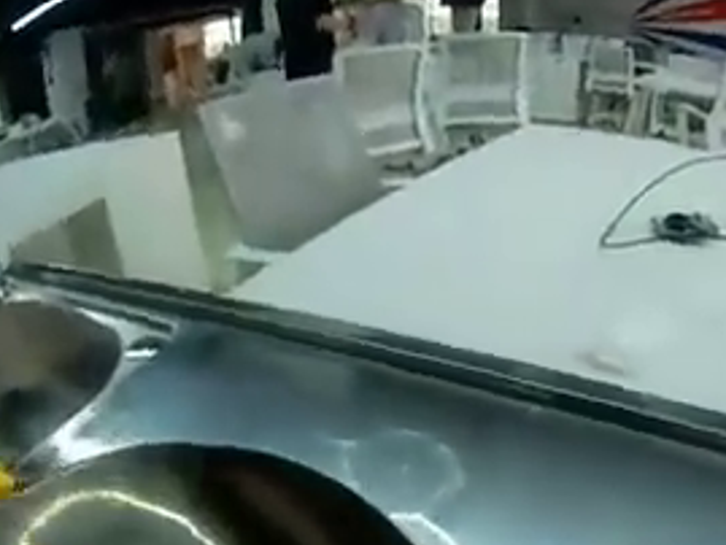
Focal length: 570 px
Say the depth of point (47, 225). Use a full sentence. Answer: The camera is separated from point (47, 225) by 169.4 cm.
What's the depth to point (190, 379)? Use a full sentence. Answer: The distance from the camera to point (190, 379) is 39.9 cm.
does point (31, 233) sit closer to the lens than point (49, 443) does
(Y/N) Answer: N
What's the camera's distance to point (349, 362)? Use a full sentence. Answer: From the lens, point (349, 362) is about 38.6 cm away.
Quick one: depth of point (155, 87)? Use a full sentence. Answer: The range from the camera to point (155, 87) is 484.8 cm.
